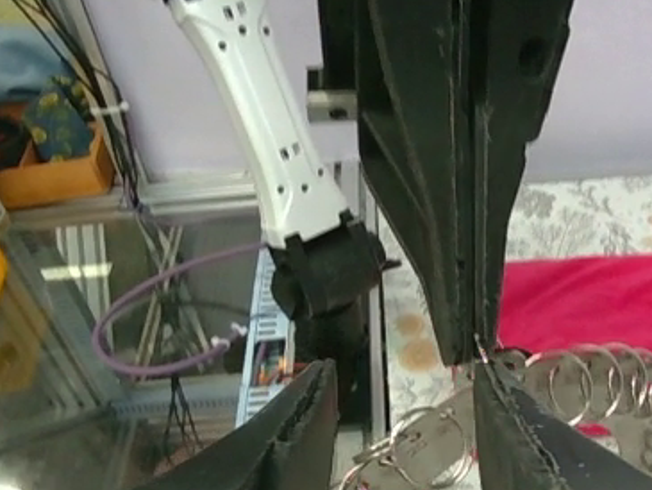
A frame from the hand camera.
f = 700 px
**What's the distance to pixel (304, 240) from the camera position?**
54.9 centimeters

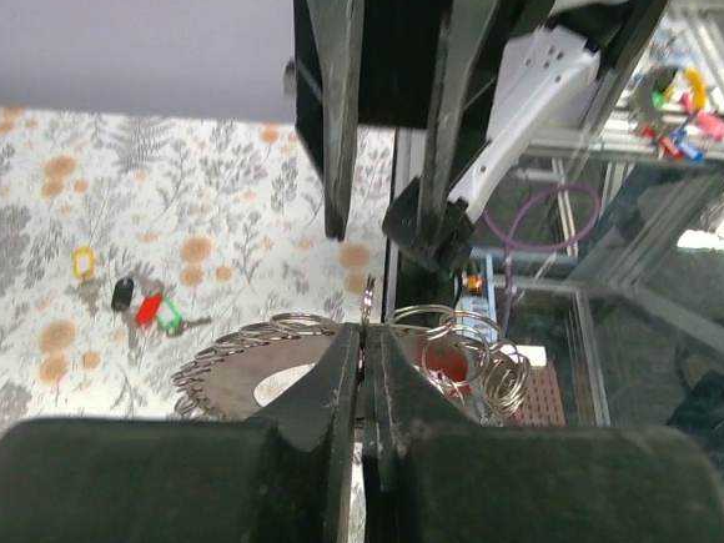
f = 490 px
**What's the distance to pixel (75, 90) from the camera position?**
79.4 centimeters

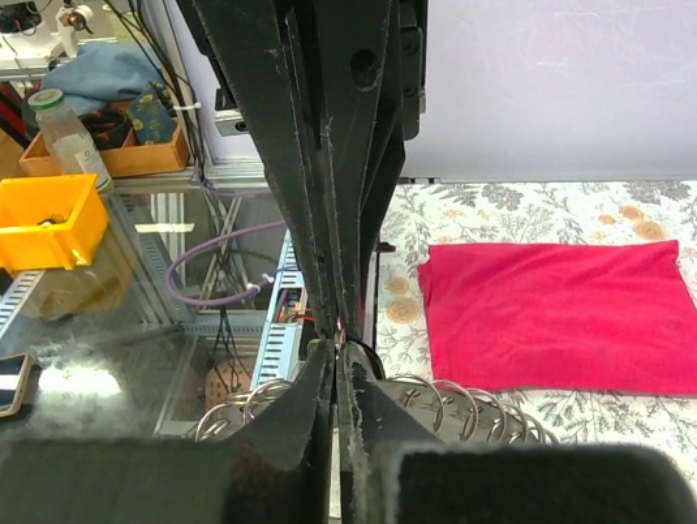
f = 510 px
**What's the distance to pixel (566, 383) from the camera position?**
51.5 centimeters

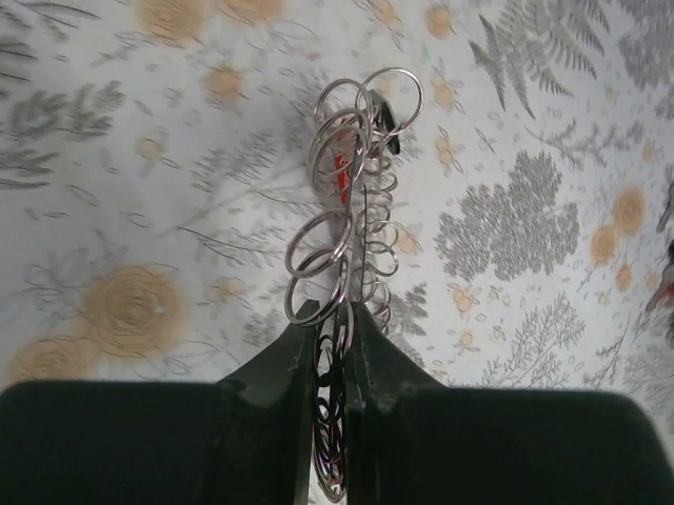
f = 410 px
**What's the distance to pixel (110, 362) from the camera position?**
19.0 centimeters

